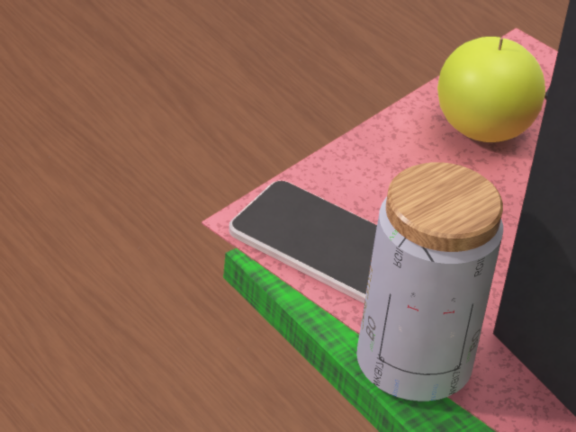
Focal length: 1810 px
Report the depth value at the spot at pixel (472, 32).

9.1 ft

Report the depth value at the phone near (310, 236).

4.3 ft

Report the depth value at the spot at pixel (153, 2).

9.1 ft

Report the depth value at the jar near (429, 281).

3.7 ft

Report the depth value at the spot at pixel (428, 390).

3.9 ft

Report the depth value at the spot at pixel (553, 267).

3.9 ft

